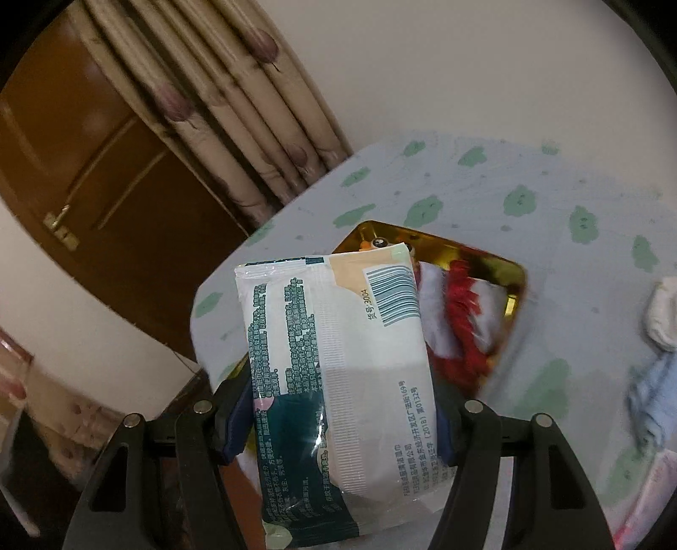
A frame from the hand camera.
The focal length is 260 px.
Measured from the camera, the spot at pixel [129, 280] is 0.716m away.
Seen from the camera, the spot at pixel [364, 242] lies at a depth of 0.262m.
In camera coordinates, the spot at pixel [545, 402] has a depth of 0.138m.
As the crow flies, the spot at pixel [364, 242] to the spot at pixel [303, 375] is 0.186m.
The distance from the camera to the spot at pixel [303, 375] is 0.100m.
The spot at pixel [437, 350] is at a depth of 0.169m.
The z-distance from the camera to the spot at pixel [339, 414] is 0.091m.
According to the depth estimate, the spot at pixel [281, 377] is 0.098m from the camera.
